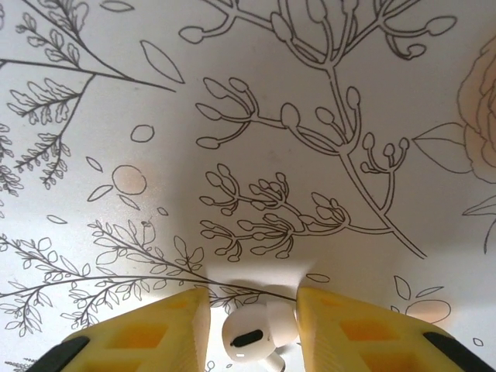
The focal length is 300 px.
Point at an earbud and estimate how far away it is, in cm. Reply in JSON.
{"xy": [257, 328], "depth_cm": 8.5}
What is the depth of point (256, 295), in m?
0.09
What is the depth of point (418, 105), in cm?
6.3
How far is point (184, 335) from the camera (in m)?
0.06
